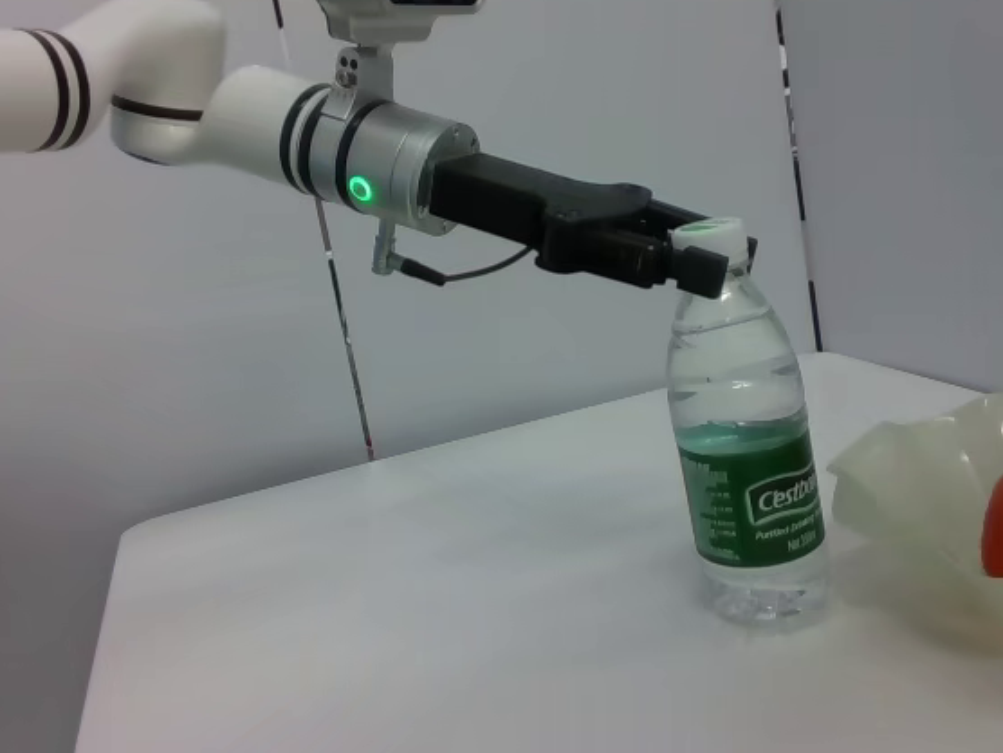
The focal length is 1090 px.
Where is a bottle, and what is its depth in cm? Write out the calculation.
Position in the image: (733, 365)
Edge pixels: (707, 220), (774, 626)
Span in pixels = √((774 − 707)² + (626 − 220)²) = 411 px
Actual span ≈ 18.7 cm
Distance = focal length × actual span ÷ span in pixels = 1090 × 18.7 ÷ 411 = 49.6 cm
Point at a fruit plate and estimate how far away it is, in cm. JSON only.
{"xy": [913, 483], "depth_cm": 55.5}
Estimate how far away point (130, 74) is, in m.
0.539
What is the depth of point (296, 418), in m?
0.901
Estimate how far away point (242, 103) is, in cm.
54.7
